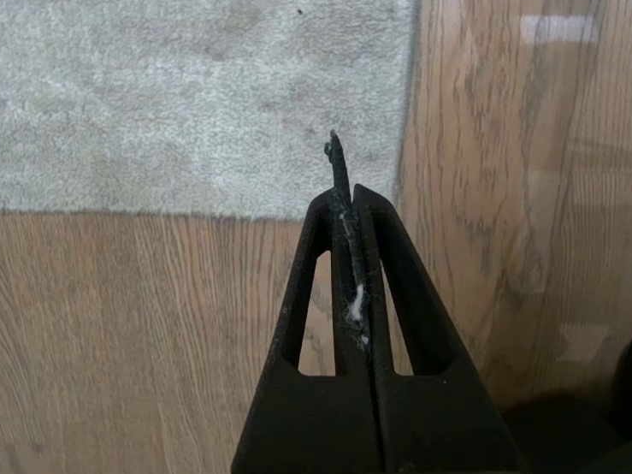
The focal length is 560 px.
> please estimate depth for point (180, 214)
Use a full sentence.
Measured from the camera, point (180, 214) is 48.6 centimetres away.
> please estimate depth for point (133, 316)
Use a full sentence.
Measured from the camera, point (133, 316) is 53.5 centimetres away.
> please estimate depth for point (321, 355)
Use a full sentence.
Measured from the camera, point (321, 355) is 55.5 centimetres away.
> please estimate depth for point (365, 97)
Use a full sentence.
Measured from the camera, point (365, 97) is 43.4 centimetres away.
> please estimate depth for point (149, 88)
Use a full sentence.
Measured from the camera, point (149, 88) is 43.3 centimetres away.
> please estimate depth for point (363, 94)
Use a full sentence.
Measured from the camera, point (363, 94) is 43.3 centimetres away.
